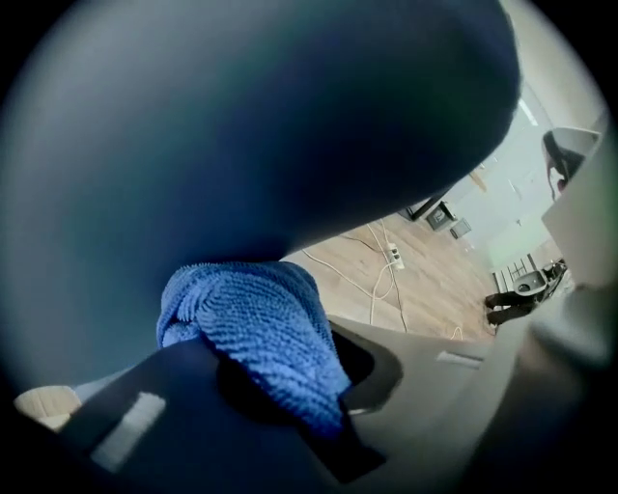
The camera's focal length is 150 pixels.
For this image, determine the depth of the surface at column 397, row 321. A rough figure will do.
The camera is 730 millimeters from the surface at column 397, row 321.

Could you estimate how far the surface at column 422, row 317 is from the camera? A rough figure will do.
I'd say 796 millimeters.

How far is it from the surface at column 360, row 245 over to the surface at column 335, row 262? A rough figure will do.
It comes to 261 millimeters.

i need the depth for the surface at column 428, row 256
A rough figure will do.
The depth is 1163 millimeters.

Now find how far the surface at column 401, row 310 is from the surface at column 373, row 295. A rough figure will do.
247 millimeters

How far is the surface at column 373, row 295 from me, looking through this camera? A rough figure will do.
Roughly 768 millimeters from the viewpoint.

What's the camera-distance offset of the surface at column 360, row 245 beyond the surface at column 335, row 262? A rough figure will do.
About 139 millimeters.

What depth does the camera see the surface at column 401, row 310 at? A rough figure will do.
About 779 millimeters from the camera.

